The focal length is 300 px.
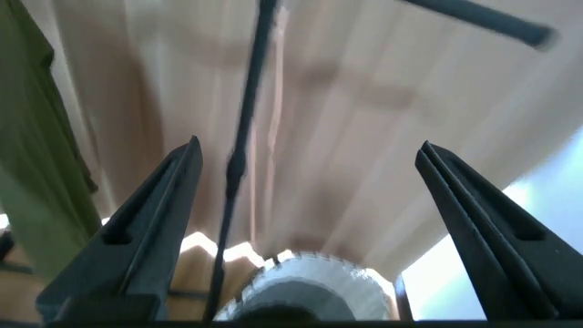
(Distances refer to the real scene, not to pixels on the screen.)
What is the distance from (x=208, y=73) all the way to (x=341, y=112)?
0.37 meters

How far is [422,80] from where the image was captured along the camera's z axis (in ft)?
2.45

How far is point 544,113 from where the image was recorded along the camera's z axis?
0.72 metres

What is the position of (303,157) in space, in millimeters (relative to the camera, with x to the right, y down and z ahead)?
(52, -19, 956)

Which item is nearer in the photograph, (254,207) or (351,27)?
(351,27)

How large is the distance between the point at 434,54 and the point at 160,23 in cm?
62.1

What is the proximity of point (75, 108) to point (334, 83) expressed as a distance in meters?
0.62

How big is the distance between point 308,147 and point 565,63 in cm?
63.8

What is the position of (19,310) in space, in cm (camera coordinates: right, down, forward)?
(-81.6, 44.9, 89.6)

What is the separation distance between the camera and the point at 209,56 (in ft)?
2.19

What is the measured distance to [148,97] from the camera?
746mm

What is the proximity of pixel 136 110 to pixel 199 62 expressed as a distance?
0.23m

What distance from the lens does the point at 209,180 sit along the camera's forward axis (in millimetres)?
1000

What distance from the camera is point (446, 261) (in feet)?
3.53

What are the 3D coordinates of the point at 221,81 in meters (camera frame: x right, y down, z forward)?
(-0.160, -0.198, 0.719)

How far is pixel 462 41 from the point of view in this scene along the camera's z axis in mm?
671

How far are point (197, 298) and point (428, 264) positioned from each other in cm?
89.4

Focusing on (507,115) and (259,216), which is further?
(259,216)

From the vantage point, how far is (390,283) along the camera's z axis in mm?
1368

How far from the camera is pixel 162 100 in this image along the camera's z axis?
754mm

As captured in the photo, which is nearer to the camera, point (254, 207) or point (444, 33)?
point (444, 33)
